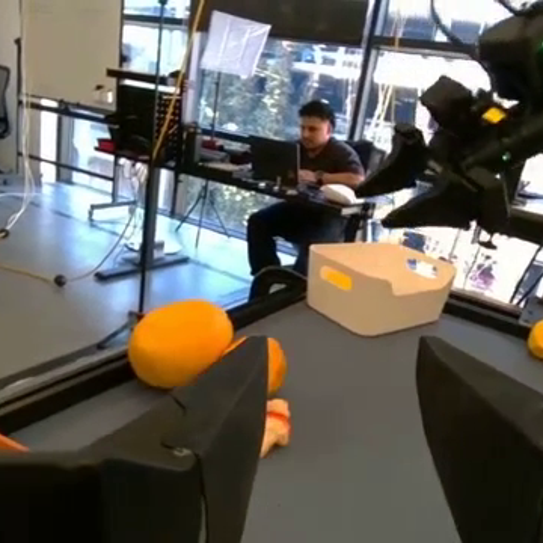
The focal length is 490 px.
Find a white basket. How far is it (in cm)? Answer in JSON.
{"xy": [379, 285], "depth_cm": 59.0}
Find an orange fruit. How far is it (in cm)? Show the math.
Location: (181, 334)
Opposite edges: (132, 366), (229, 317)
Size in the image = √((229 − 132)² + (366 − 317)²) = 109 px
Actual size ≈ 9.7 cm
Depth = focal length × actual size / size in the image = 490 × 9.7 / 109 = 43.6 cm
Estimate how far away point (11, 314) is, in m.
2.31
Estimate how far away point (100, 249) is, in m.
3.36
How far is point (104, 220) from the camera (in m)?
3.96
